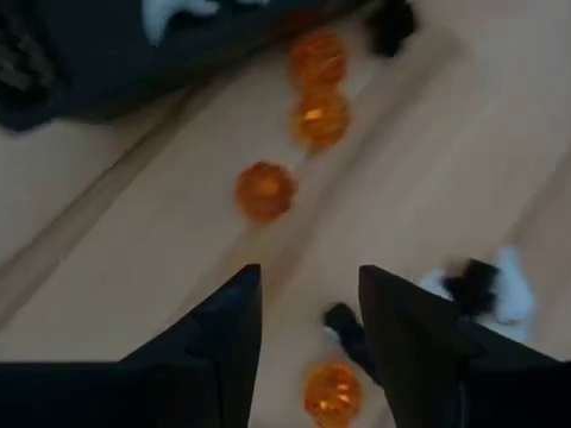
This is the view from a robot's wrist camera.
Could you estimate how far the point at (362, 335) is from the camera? Depth: 152 millimetres.
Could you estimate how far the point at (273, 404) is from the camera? Depth: 148 millimetres.
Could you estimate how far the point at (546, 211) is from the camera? Depth: 178 millimetres.
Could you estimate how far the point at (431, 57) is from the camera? Depth: 172 millimetres.
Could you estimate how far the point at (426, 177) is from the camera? Depth: 168 millimetres.
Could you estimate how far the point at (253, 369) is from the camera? Depth: 90 millimetres.
